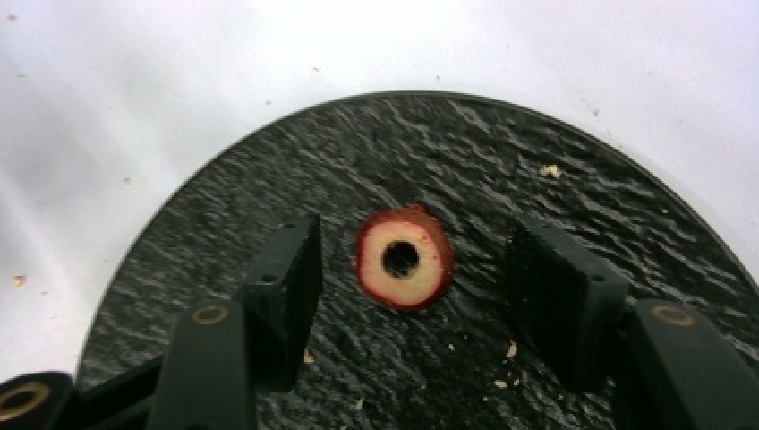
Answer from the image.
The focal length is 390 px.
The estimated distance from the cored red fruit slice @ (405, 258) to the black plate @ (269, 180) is 5.5 cm.
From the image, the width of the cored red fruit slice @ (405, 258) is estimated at 2.9 cm.
